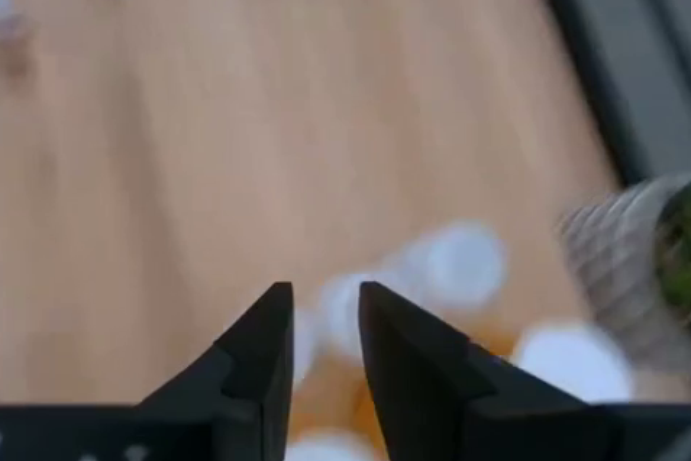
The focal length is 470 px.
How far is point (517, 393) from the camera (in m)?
0.059
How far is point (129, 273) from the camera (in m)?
0.358
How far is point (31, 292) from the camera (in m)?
0.345
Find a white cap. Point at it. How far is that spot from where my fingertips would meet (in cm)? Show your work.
Where the fingertips would meet: at (325, 301), depth ≈ 10.9 cm
White cap: at (565, 352), depth ≈ 17.2 cm
Ahead = object depth − fingertip depth = 17.2 − 10.9 = 6.3 cm
Right of the fingertips ≈ 9.4 cm
Down from the fingertips ≈ 3.0 cm
Total distance = √(ahead² + right² + down²) = √(6.3² + 9.4² + 3.0²) = 11.7 cm
